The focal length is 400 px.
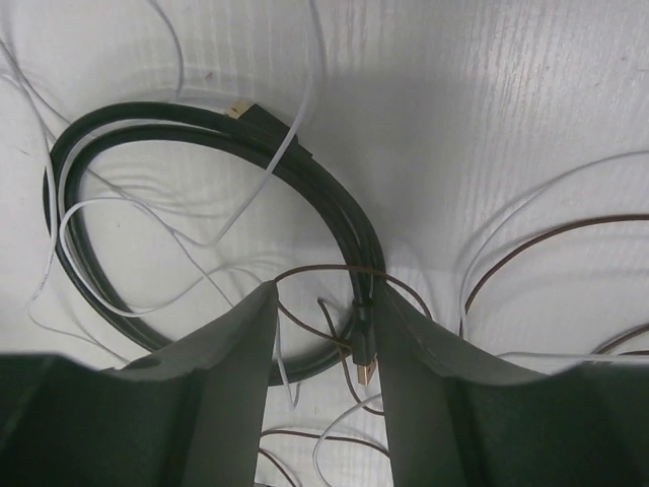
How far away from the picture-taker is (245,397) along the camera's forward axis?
97 mm

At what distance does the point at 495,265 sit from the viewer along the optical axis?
0.497ft

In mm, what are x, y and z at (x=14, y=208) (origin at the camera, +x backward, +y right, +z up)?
(-191, -152, 20)

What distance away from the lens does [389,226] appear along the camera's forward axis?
0.15 meters

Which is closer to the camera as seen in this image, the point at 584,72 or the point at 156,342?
the point at 584,72

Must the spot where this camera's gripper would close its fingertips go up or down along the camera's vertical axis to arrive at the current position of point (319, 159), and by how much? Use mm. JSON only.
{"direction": "up", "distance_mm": 50}

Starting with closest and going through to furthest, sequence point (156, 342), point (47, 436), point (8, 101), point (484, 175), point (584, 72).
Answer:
point (47, 436) < point (584, 72) < point (484, 175) < point (8, 101) < point (156, 342)

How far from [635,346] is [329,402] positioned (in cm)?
14.1

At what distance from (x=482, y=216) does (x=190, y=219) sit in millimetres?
119

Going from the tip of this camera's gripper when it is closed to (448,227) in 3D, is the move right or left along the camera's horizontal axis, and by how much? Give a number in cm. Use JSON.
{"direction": "right", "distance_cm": 4.8}

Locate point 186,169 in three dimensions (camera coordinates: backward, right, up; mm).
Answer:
(-160, -57, 32)

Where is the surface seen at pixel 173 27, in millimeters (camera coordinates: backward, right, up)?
(-134, -52, 76)

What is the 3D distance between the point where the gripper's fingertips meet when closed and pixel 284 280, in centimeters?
3.3

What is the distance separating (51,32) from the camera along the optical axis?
0.14 meters

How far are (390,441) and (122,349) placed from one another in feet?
0.58

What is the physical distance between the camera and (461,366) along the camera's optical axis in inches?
2.89

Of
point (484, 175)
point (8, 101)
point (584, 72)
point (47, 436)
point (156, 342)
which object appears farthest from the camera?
point (156, 342)

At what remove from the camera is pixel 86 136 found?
0.15 meters

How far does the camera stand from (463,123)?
130mm

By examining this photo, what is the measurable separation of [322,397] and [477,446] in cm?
16.6

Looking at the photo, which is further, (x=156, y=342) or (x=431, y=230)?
(x=156, y=342)

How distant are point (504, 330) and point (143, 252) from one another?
0.17m

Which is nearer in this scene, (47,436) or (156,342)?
(47,436)

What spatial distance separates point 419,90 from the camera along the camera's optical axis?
12.8 cm

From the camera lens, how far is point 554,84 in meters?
0.12

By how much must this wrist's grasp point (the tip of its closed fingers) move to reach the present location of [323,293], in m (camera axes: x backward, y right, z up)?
(-0.027, 0.001, -0.002)

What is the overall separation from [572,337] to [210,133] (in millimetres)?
162
